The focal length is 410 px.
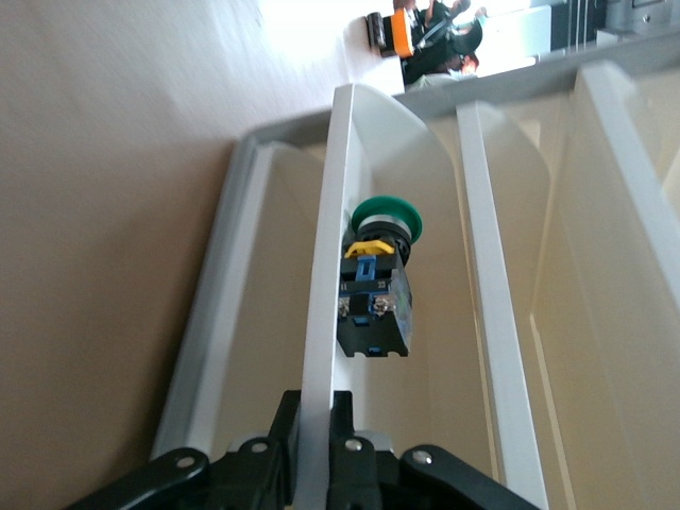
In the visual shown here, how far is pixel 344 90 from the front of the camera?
0.232 meters

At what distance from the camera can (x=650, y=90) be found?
23.7cm

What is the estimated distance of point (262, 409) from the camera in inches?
8.71

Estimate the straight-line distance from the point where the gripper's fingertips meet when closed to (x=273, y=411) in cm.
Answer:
7.1

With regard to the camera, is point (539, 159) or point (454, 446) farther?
point (454, 446)

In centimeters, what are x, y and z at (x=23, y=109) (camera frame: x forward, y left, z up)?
(14.5, 11.3, 5.3)

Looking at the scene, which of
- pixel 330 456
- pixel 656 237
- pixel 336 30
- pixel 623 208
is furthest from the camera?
pixel 336 30

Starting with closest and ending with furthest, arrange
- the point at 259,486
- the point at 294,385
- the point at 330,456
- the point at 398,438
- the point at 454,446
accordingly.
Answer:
the point at 259,486 < the point at 330,456 < the point at 294,385 < the point at 398,438 < the point at 454,446

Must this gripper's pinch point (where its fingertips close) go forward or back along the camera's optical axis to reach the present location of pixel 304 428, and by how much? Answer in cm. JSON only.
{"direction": "back", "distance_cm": 2.6}

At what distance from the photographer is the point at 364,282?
17.5 cm

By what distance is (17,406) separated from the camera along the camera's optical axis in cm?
13.4

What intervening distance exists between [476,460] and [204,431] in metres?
0.205

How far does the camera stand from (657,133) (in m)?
0.237

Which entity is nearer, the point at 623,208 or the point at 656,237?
the point at 656,237

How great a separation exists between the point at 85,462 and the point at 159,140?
5.85 inches

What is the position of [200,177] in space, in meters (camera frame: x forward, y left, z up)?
(0.240, 0.084, 0.048)

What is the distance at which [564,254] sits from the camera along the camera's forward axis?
29.4 cm

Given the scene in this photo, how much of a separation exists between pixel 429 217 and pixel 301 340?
12.1 centimetres

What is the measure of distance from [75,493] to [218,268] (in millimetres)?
123

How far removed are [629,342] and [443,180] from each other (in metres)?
0.135

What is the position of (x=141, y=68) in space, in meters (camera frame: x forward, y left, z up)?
(0.202, 0.100, 0.095)

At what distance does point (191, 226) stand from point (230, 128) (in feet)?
0.281

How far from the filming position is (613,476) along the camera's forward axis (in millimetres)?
237

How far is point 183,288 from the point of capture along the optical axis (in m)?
0.218

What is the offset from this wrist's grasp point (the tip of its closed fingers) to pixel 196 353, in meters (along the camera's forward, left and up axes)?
(0.043, 0.064, 0.015)

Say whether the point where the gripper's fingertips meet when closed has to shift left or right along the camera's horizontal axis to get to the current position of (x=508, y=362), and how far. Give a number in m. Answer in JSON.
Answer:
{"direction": "right", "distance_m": 0.077}

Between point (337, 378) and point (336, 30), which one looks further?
point (336, 30)
